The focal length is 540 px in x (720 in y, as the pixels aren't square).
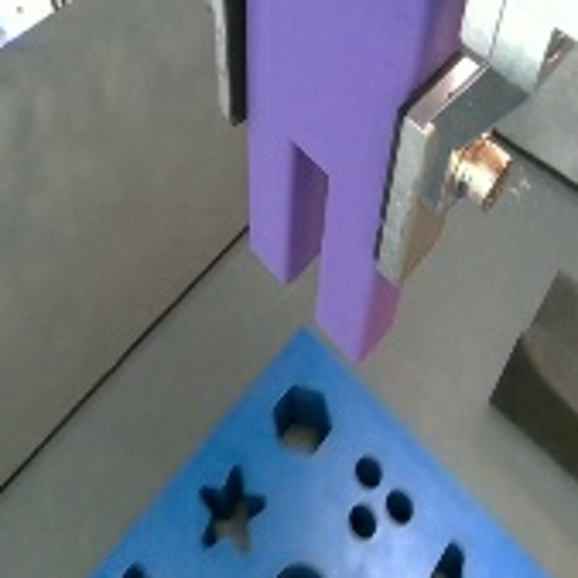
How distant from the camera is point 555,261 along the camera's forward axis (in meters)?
0.519

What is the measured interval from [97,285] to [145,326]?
0.164 ft

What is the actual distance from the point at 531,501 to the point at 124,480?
0.316 m

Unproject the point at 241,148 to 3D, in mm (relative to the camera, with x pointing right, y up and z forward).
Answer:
(-47, 104, 526)

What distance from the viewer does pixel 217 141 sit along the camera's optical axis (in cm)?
51.1

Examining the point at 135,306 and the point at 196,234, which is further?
the point at 196,234

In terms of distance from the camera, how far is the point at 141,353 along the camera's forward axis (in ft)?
1.549

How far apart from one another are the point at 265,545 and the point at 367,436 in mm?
92

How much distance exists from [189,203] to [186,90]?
0.078 m

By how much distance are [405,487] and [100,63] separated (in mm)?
351

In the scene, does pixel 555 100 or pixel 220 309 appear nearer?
pixel 220 309

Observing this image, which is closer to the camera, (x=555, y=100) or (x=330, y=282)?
(x=330, y=282)

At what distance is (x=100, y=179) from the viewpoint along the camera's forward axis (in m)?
0.450

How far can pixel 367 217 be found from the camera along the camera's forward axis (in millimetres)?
146

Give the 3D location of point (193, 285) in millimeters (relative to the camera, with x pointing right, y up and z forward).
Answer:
(-90, 3, 506)

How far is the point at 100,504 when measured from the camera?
41.2 centimetres

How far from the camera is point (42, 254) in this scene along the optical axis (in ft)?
1.397

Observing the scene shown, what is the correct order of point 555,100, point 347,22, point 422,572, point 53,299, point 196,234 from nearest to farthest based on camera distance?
point 347,22 → point 422,572 → point 53,299 → point 196,234 → point 555,100

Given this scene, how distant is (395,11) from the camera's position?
108mm

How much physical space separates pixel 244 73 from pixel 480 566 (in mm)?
293

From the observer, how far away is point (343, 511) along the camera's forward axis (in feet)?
1.180

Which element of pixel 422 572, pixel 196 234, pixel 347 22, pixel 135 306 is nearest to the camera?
pixel 347 22

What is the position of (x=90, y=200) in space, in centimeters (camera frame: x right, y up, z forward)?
(-16.6, 5.6, 44.6)
